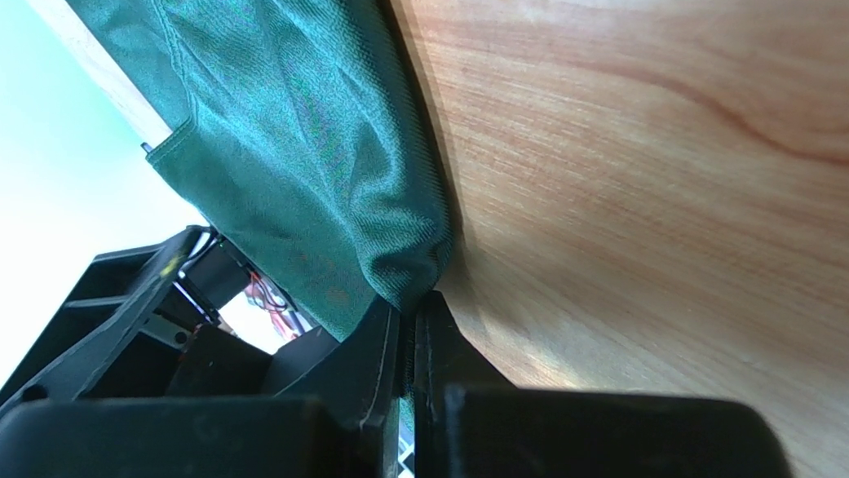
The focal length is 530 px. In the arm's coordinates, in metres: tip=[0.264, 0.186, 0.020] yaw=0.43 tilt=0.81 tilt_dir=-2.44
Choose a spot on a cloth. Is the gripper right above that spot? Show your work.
Cloth: at (238, 24)
Spot straight below the gripper: (429, 271)
Gap right in the picture ≈ -0.067 m
Gap up in the picture ≈ 0.049 m
Picture right, in the arm's axes = (cos(yaw), sin(yaw)) = (cos(0.43), sin(0.43)) = (0.909, 0.417)
Picture up, in the arm's axes = (-sin(yaw), cos(yaw)) = (-0.417, 0.909)
Move = gap right × picture right + gap up × picture up = -0.067 × (0.909, 0.417) + 0.049 × (-0.417, 0.909) = (-0.081, 0.017) m
New position = tip + move = (0.264, 0.186) + (-0.081, 0.017) = (0.183, 0.203) m
Distance to move = √((-0.081)² + 0.017²) = 0.083 m
Lined up (within 0.02 m)? 0.083 ≥ 0.02, so no
